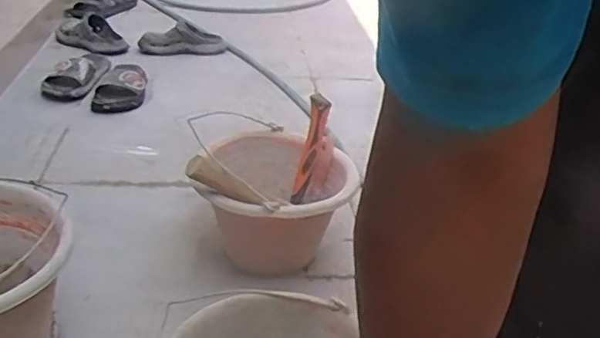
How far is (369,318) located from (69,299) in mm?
653

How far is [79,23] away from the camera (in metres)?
1.80

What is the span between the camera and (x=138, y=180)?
3.859ft

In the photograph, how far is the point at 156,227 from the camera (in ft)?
3.44

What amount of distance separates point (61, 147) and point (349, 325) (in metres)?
0.84

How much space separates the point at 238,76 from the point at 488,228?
1372mm

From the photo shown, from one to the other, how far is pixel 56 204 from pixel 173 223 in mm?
332

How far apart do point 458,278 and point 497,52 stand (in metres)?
0.15

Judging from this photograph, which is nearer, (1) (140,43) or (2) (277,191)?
(2) (277,191)

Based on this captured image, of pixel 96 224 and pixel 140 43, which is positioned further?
pixel 140 43

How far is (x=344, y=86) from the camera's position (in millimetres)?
1652

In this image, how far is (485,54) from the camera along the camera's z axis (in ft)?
0.73

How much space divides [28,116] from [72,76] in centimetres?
21.6

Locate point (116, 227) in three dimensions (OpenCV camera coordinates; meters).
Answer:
(-0.315, 0.100, 1.038)

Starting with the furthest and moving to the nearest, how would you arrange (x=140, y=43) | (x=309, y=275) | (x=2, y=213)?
1. (x=140, y=43)
2. (x=309, y=275)
3. (x=2, y=213)

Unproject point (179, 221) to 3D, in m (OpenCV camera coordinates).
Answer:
(-0.213, 0.092, 1.067)

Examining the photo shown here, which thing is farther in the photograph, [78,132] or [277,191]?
[78,132]

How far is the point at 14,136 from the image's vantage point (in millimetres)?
1261

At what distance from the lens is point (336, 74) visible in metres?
1.69

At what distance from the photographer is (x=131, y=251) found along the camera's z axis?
987 millimetres

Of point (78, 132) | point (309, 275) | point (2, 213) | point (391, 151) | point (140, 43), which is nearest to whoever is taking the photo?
point (391, 151)

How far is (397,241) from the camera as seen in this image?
0.33 meters

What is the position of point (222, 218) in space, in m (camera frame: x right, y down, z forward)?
(-0.136, 0.086, 1.060)
